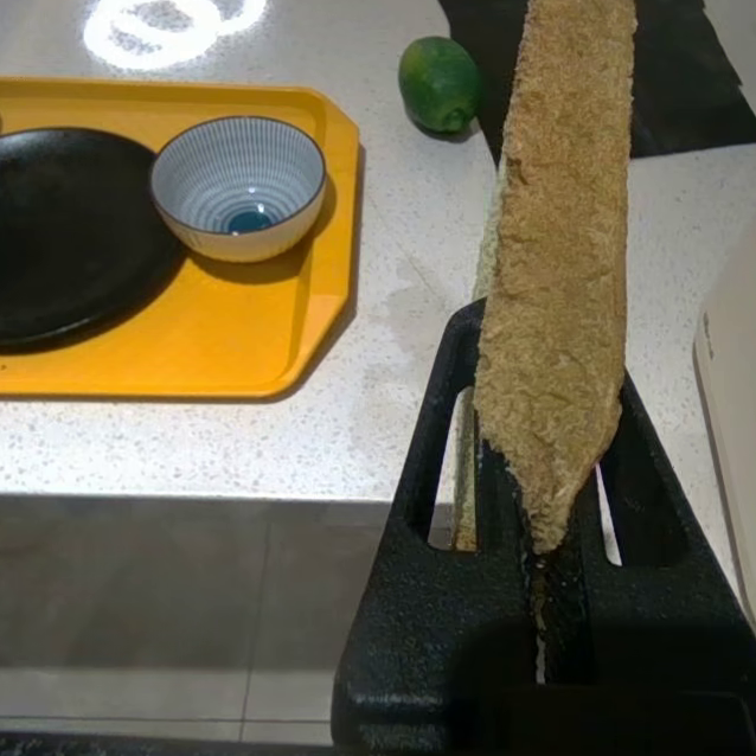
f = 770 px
checking depth order, the striped bowl or the bread nearer the camera?
the bread
What gripper opening do I need for the striped bowl?
11.2 cm
